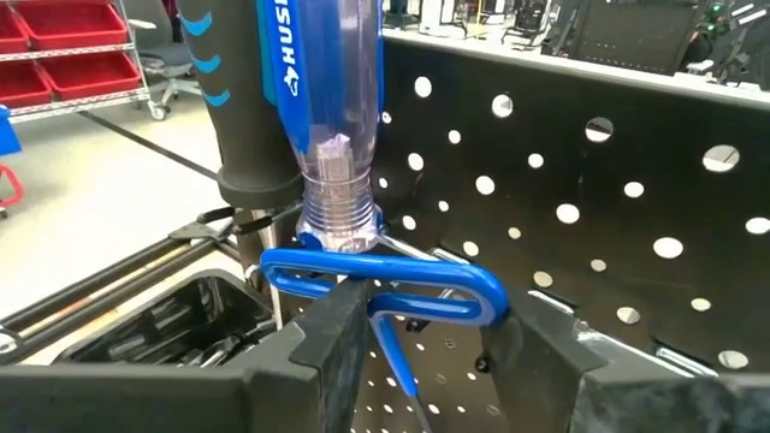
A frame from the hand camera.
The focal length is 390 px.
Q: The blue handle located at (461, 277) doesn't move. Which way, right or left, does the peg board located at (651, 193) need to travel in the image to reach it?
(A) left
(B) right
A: A
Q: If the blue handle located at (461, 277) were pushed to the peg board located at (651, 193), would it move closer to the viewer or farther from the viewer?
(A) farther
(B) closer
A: A
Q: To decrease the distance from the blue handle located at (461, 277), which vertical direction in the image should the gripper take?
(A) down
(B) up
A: B
